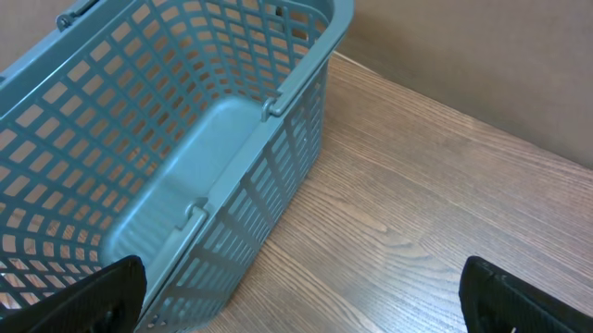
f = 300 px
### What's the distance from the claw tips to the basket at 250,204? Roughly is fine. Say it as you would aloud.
two hundred twenty millimetres

